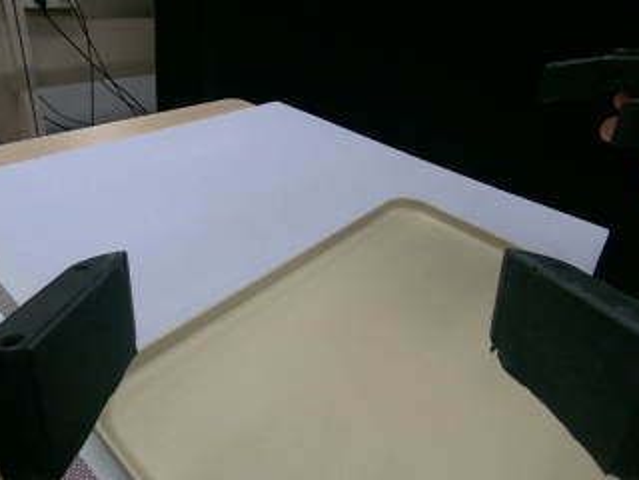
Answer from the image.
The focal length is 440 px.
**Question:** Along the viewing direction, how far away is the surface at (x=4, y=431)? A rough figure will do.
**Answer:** ~6 centimeters

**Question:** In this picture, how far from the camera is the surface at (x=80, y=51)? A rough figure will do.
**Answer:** ~127 centimeters

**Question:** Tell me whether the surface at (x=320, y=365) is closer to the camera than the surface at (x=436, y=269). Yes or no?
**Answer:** yes

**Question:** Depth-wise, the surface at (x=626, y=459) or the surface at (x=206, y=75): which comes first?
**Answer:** the surface at (x=626, y=459)

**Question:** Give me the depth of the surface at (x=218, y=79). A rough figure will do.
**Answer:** ~130 centimeters

